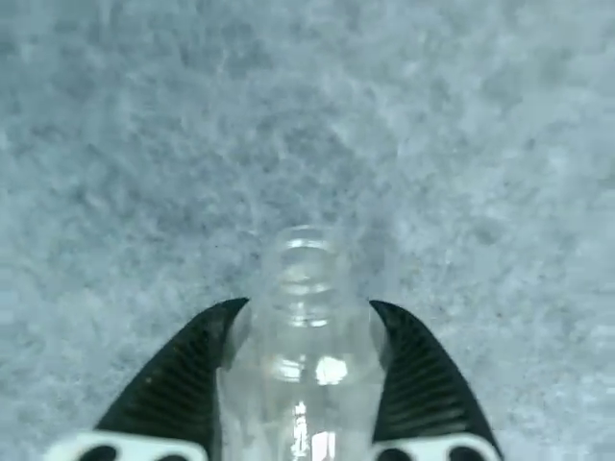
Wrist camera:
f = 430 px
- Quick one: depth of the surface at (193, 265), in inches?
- 4.8 in
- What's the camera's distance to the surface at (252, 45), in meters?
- 0.097 m
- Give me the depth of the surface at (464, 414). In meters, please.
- 0.082 m
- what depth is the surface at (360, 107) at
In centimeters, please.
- 10.2 cm
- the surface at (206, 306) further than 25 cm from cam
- No
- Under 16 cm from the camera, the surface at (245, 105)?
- Yes
